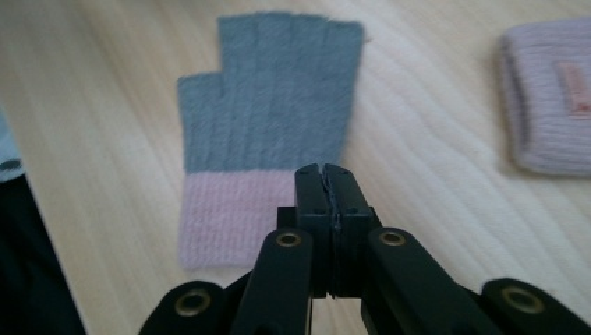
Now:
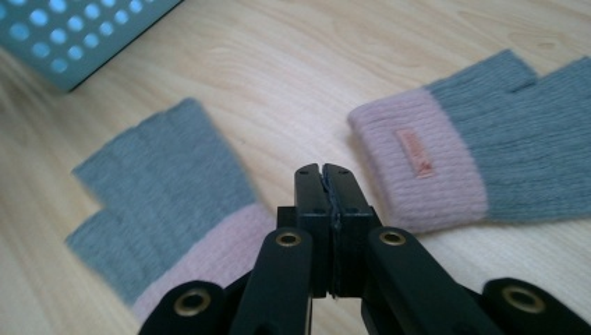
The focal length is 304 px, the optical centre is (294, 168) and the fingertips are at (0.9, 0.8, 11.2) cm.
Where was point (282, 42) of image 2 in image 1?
out of view
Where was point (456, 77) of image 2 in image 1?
out of view
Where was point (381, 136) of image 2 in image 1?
[539, 63]
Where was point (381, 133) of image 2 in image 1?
[540, 60]
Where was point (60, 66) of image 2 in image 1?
out of view
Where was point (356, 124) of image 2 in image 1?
[512, 45]
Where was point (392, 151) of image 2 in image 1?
[548, 83]
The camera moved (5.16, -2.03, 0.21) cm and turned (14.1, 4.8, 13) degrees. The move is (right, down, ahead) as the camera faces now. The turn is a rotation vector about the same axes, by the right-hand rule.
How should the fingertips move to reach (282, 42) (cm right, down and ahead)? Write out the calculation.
In image 1: out of view, so can't triangulate
Depth by eye ≈ 23.5 cm
Right of the camera = (x − centre x) × depth / focal length = (282 − 294) × 23.5 / 304 = -0.9 cm
Down from the camera = (y − centre y) × depth / focal length = (42 − 168) × 23.5 / 304 = -9.7 cm
Offset = (right, down, depth) − fingertips = (-0.9, -9.7, 23.5) − (0.9, 0.8, 11.2) = (-1.8, -10.5, 12.3) cm
Between the fingers? no
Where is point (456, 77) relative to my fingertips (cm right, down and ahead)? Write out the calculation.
In image 1: out of view, so can't triangulate
Depth by eye ≈ 19.3 cm
Right of the camera = (x − centre x) × depth / focal length = (456 − 294) × 19.3 / 304 = 10.3 cm
Down from the camera = (y − centre y) × depth / focal length = (77 − 168) × 19.3 / 304 = -5.8 cm
Offset = (right, down, depth) − fingertips = (10.3, -5.8, 19.3) − (0.9, 0.8, 11.2) = (9.4, -6.6, 8.1) cm
Between the fingers? no
